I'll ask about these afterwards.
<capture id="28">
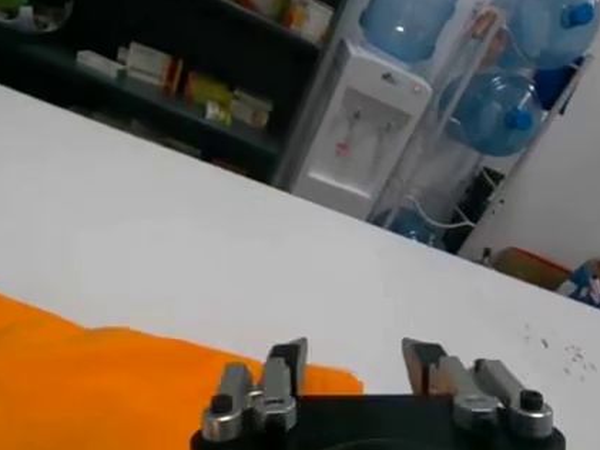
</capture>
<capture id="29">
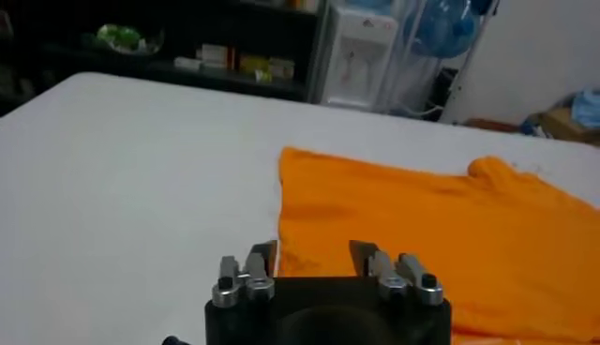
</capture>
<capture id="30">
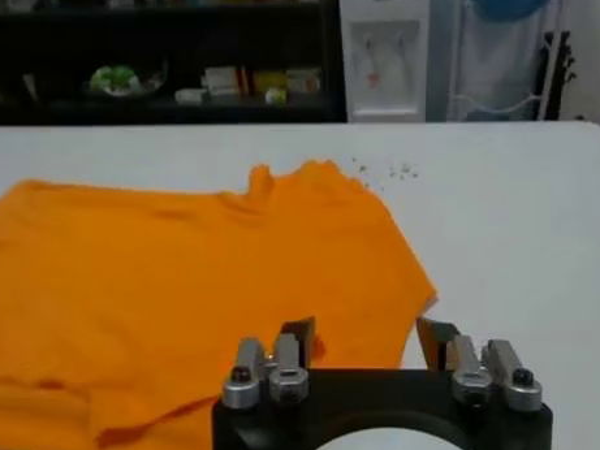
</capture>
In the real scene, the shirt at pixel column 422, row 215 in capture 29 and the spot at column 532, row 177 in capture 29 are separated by 280 millimetres, point to point.
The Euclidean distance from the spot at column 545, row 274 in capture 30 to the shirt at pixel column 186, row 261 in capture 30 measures 360 millimetres.
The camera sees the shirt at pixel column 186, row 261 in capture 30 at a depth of 468 millimetres.
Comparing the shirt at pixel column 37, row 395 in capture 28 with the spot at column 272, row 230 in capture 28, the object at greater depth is the spot at column 272, row 230 in capture 28.
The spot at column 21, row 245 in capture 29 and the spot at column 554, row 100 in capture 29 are 2773 millimetres apart.
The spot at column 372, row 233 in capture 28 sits 617 millimetres from the camera.
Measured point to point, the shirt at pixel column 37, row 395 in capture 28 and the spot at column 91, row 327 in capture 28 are 55 millimetres apart.
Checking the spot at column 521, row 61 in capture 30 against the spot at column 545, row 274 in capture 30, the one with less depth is the spot at column 545, row 274 in capture 30.
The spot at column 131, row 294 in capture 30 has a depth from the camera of 431 millimetres.
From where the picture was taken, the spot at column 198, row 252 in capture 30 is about 478 millimetres away.
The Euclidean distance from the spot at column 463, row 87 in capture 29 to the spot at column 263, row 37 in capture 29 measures 1340 millimetres.
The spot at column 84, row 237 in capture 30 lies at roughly 534 millimetres from the camera.
